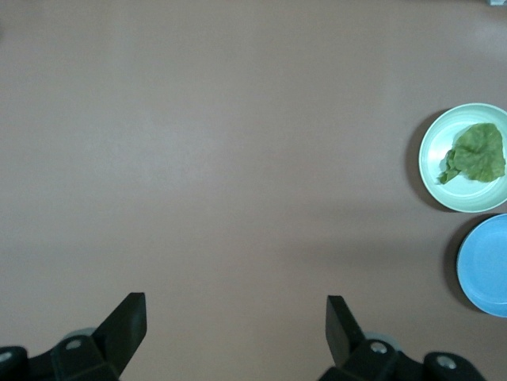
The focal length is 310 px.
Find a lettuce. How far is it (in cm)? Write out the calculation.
Pixel: (476, 155)
Edges: (470, 127), (472, 179)
Apparent size = sqrt((472 - 470)**2 + (179 - 127)**2) = 52 px
Physical size ~ 9.6 cm
Depth = focal length * physical size / apparent size = 310 * 9.6 / 52 = 57.2 cm
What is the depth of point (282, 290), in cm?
59.9
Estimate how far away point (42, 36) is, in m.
0.578
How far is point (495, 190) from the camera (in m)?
0.570
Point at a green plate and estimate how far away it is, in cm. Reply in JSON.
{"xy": [463, 194], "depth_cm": 57.5}
